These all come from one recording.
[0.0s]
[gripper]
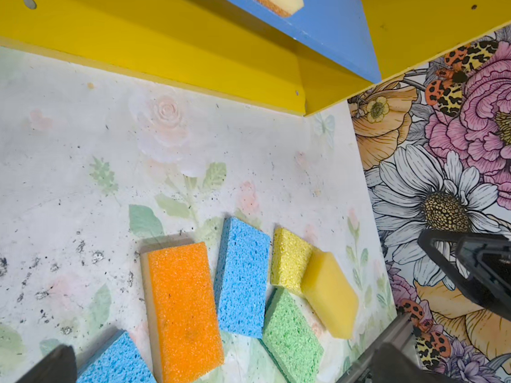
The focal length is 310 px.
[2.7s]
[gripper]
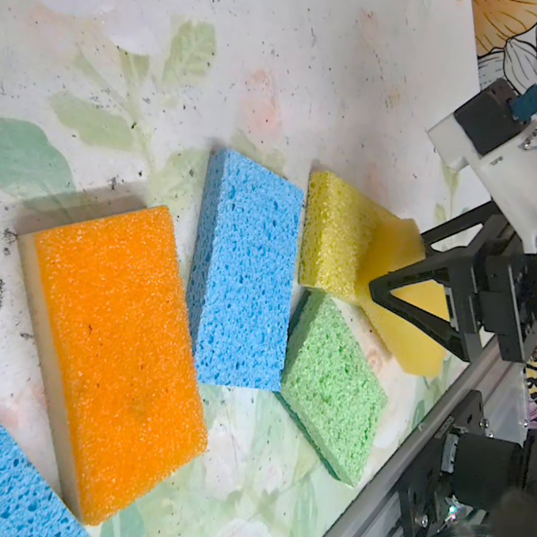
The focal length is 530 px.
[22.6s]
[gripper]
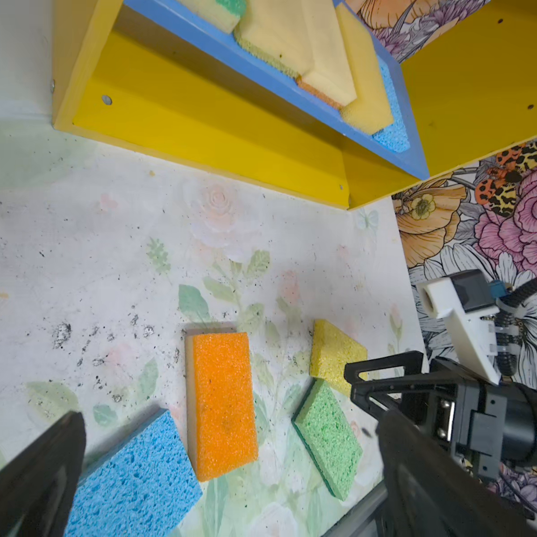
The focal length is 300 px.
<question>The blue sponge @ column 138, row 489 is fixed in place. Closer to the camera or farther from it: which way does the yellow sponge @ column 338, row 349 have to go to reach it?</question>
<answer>Closer</answer>
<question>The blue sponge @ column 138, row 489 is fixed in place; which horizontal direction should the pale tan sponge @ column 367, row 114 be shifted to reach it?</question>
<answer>Left</answer>
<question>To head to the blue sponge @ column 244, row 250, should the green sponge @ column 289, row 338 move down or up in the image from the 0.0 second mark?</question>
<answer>Up</answer>
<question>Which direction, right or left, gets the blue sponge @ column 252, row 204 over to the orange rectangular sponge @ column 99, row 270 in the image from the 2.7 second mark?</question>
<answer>Left</answer>
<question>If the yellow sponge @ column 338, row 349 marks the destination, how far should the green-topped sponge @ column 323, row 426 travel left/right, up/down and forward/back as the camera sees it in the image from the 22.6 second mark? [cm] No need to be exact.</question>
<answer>4 centimetres to the right, 7 centimetres up and 7 centimetres forward</answer>
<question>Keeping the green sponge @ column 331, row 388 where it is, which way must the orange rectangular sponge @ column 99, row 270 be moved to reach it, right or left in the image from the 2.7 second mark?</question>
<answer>Right</answer>
